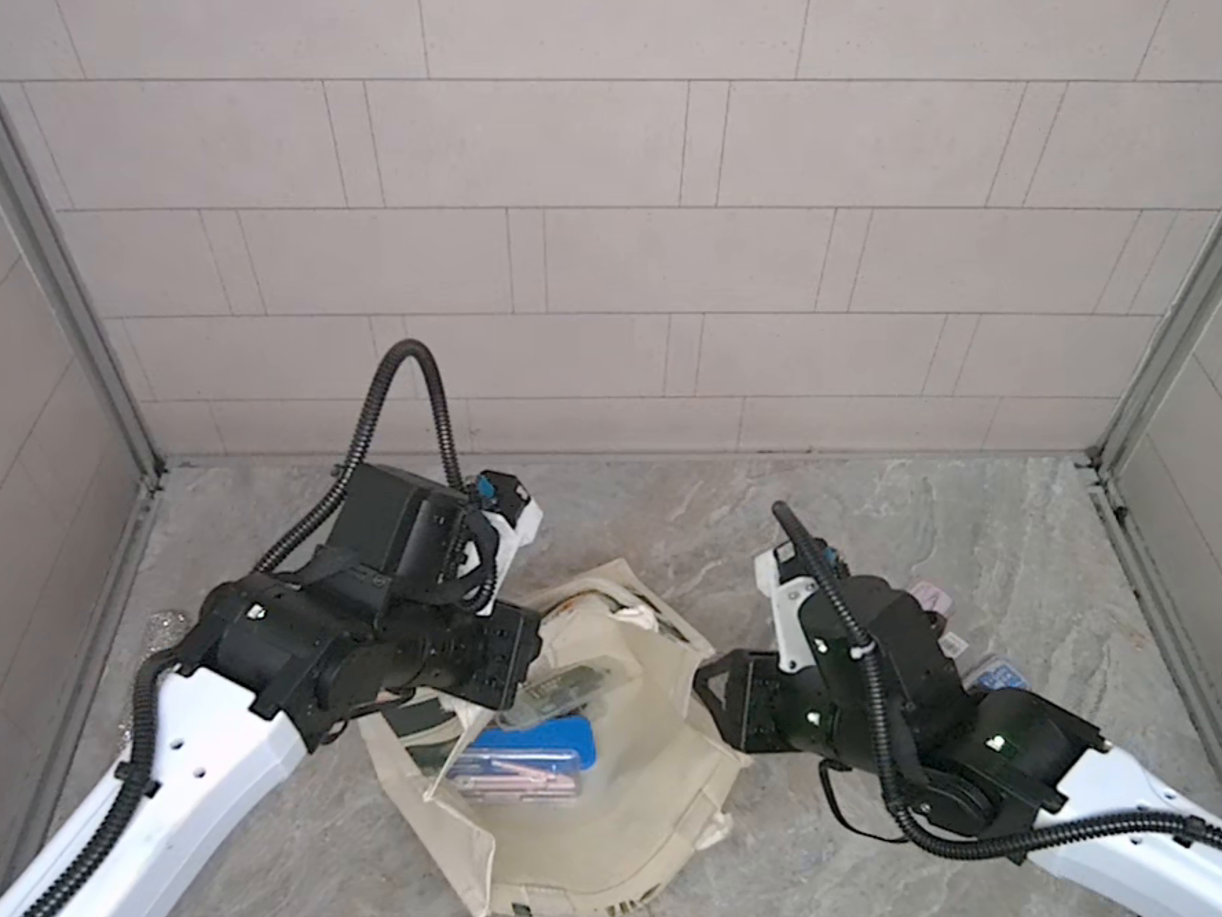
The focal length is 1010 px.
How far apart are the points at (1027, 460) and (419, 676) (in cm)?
89.3
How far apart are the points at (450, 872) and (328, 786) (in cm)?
22.2
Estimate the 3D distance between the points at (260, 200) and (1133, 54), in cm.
81.2
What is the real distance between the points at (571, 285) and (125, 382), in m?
0.515
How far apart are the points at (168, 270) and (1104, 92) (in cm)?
91.9
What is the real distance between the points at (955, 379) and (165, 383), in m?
0.908
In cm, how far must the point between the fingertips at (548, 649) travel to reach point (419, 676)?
15.3
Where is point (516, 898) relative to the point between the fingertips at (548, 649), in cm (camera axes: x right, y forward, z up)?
-2.4, 1.9, -18.6
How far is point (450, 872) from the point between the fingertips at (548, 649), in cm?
19.1
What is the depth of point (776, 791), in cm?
94.2
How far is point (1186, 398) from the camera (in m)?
1.103
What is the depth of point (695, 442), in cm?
123.5
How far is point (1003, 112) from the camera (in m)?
0.932
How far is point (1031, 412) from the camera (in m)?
1.204
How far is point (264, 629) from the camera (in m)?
0.490
